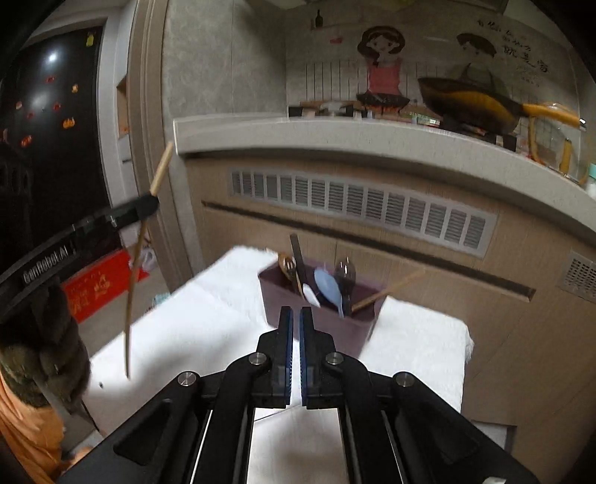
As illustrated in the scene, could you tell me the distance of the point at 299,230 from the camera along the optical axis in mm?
511

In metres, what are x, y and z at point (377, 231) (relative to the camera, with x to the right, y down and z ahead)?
(0.148, -0.039, 0.403)

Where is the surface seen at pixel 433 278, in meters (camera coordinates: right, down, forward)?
(0.258, 0.050, 0.379)

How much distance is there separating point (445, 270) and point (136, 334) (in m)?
0.61

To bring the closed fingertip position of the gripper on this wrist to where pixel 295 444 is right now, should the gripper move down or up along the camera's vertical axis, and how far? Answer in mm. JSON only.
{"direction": "down", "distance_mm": 207}

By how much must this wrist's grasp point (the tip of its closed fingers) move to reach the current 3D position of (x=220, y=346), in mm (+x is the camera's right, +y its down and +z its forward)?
(-132, 123, 223)

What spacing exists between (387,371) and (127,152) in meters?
1.93

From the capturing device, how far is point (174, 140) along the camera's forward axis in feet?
1.84

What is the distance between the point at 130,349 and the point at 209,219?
17.95 inches

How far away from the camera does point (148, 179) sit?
542 mm

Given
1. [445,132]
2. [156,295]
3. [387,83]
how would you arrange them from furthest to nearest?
[156,295]
[387,83]
[445,132]

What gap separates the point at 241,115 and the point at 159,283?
1.14 metres

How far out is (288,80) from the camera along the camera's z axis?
2.818ft

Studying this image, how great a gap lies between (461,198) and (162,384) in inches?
22.05

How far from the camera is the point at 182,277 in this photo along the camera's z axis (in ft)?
2.40

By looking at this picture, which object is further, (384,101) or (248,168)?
(384,101)

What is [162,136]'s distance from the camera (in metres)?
0.51

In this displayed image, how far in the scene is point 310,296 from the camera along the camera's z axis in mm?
309

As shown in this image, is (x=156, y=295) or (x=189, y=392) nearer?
(x=189, y=392)

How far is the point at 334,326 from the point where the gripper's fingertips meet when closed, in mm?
180

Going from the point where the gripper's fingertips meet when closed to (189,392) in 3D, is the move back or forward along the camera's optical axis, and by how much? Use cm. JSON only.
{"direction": "back", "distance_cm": 6.9}

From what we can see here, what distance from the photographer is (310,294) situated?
309mm

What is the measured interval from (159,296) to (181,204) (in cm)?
69.8

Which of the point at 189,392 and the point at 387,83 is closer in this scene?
the point at 189,392

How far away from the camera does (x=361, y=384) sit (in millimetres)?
68

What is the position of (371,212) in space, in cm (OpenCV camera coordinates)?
(13.4, -7.2, 39.4)

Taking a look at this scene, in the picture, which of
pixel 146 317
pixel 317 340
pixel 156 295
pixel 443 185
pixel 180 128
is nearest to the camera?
pixel 317 340
